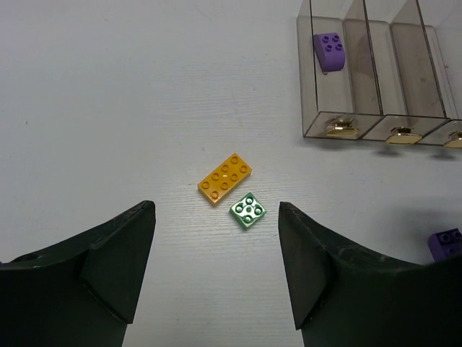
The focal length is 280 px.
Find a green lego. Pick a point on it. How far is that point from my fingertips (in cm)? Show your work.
Where the fingertips would meet: at (215, 208), depth ≈ 14.9 cm
Green lego: at (247, 210), depth ≈ 33.4 cm
Ahead = object depth - fingertip depth = 33.4 - 14.9 = 18.5 cm
Right of the fingertips ≈ 3.2 cm
Down from the fingertips ≈ 2.3 cm
Straight-line distance = √(ahead² + right² + down²) = √(18.5² + 3.2² + 2.3²) = 18.9 cm
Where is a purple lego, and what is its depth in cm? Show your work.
Position in the image: (329, 50)
Edges: (326, 33), (333, 71)
Span in pixels = √((333 - 326)² + (71 - 33)²) = 39 px
True span ≈ 5.7 cm
Distance = focal length · true span / span in pixels = 280 · 5.7 / 39 = 40.9 cm
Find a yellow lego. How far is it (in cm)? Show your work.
Position in the image: (233, 170)
Edges: (205, 196), (244, 161)
Span in pixels = √((244 - 205)² + (196 - 161)²) = 52 px
True span ≈ 6.5 cm
Distance = focal length · true span / span in pixels = 280 · 6.5 / 52 = 35.0 cm
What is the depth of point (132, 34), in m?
0.437
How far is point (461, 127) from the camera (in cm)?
34.5
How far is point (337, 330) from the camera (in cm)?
7.2
